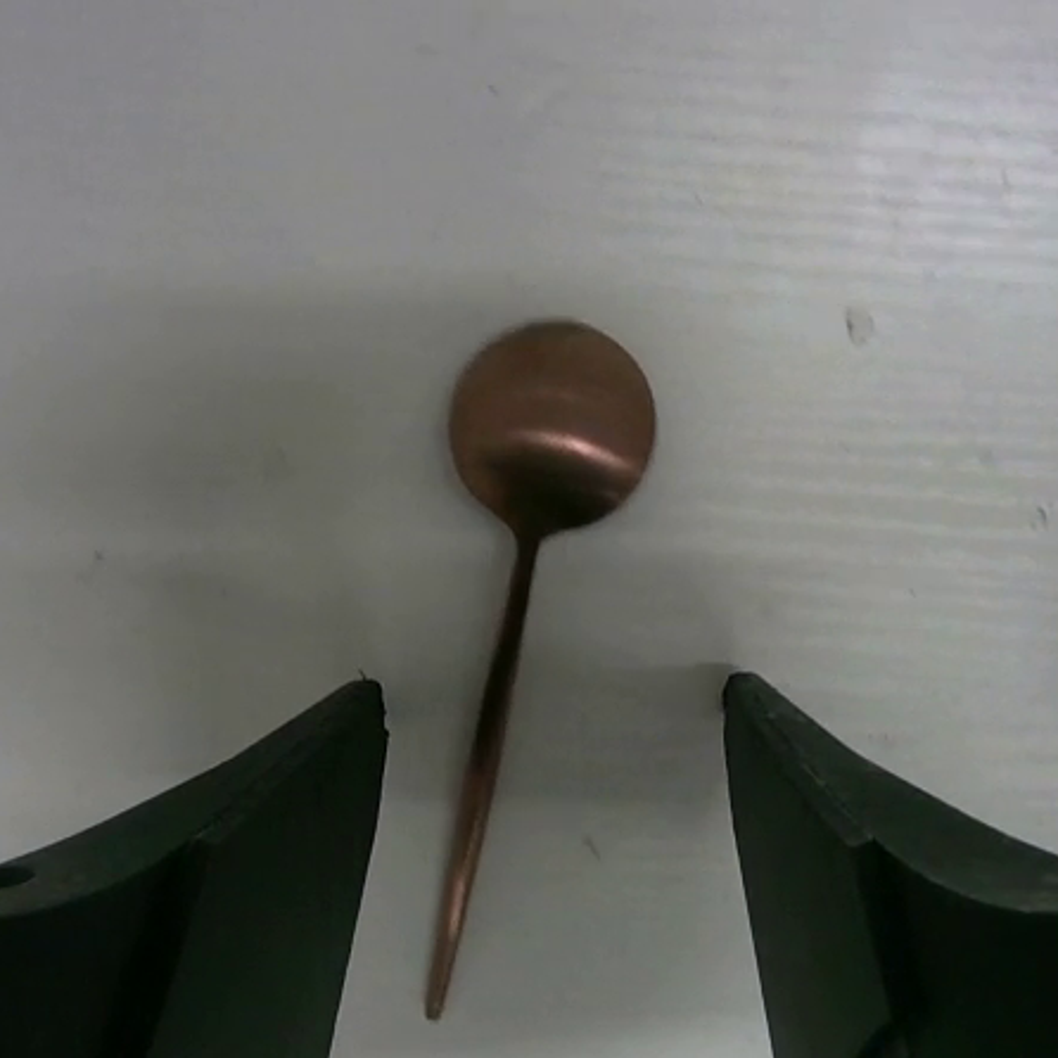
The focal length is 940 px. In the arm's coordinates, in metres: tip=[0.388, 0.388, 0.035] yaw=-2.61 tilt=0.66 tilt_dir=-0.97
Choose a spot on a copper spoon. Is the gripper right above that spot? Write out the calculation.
Copper spoon: at (551, 416)
Spot straight below the gripper: (554, 693)
Gap right in the picture ≈ 0.002 m
Gap up in the picture ≈ 0.044 m
Picture right, in the arm's axes = (cos(yaw), sin(yaw)) = (cos(-2.61), sin(-2.61)) = (-0.862, -0.507)
Picture up, in the arm's axes = (-sin(yaw), cos(yaw)) = (0.507, -0.862)
Move = gap right × picture right + gap up × picture up = 0.002 × (-0.862, -0.507) + 0.044 × (0.507, -0.862) = (0.021, -0.039) m
New position = tip + move = (0.388, 0.388) + (0.021, -0.039) = (0.409, 0.349) m
Distance to move = √(0.021² + (-0.039)²) = 0.044 m
Lined up (within 0.02 m)? 0.044 ≥ 0.02, so no
